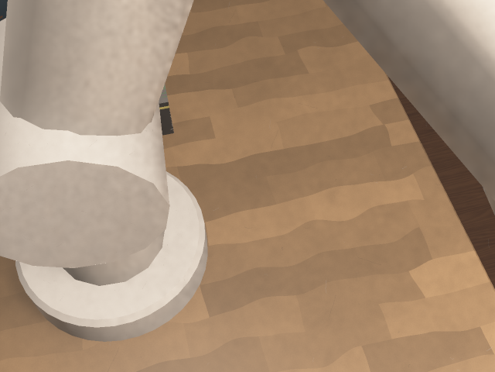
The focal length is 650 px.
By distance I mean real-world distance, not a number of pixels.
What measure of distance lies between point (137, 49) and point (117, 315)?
0.223 m

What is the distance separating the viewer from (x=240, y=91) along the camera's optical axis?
2.004 feet

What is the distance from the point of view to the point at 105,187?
1.108 feet

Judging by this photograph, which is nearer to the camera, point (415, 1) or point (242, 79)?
point (415, 1)

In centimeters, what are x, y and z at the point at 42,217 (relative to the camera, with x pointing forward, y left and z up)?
(35.1, 11.0, -1.7)

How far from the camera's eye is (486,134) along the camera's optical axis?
0.576 feet

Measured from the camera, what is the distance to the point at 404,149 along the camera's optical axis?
0.568 meters

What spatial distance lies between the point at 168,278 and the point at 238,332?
0.066m

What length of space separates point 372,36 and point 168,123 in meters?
0.397

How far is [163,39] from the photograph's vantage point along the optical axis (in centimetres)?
29.8

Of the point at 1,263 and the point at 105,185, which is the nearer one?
the point at 105,185

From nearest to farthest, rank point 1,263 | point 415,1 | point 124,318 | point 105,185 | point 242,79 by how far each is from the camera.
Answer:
1. point 415,1
2. point 105,185
3. point 124,318
4. point 1,263
5. point 242,79

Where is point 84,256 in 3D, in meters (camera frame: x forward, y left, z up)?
(0.391, 0.098, -0.042)

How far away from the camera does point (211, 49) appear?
642 millimetres

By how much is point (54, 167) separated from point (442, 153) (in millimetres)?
1465

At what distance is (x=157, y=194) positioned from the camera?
0.351 meters

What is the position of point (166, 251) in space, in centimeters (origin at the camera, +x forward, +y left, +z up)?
(47.8, 5.9, -4.8)

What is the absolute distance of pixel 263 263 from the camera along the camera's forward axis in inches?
20.05

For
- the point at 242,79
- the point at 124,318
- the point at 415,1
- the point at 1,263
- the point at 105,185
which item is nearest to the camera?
the point at 415,1

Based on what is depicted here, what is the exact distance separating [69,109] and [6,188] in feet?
0.174

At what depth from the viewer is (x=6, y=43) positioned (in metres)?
0.313

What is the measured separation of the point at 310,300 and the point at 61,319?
0.181 meters

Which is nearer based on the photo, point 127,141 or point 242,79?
point 127,141
